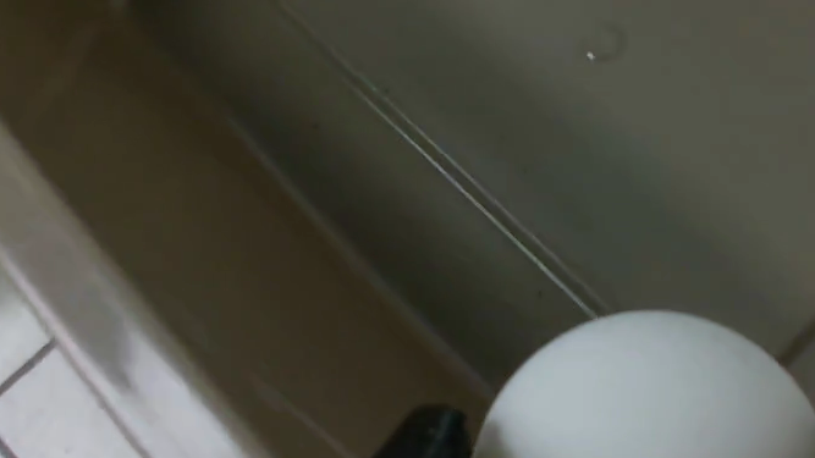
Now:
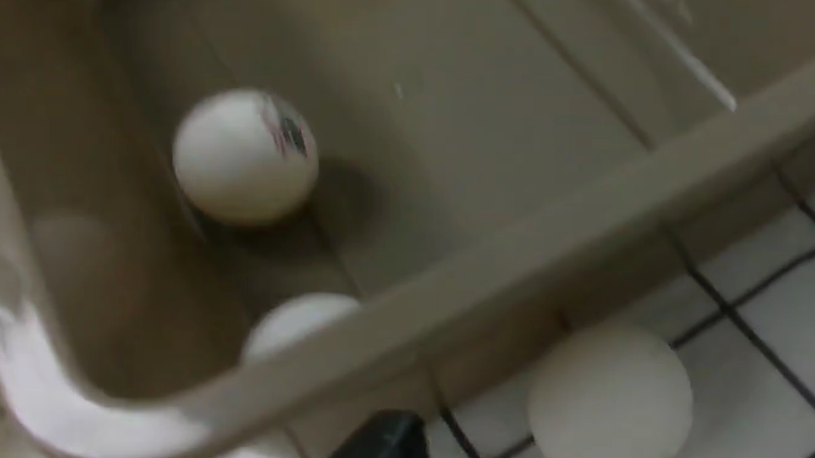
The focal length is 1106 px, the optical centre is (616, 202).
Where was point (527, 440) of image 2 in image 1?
out of view
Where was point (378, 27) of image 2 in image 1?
out of view
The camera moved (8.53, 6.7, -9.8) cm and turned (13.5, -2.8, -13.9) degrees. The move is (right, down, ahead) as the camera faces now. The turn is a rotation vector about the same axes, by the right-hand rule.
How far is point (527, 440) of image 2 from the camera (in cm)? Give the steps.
Match in image 1: out of view, so can't triangulate
Estimated depth ≈ 29.4 cm
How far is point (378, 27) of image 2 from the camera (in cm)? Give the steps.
Match in image 1: out of view, so can't triangulate
Estimated depth ≈ 39.7 cm
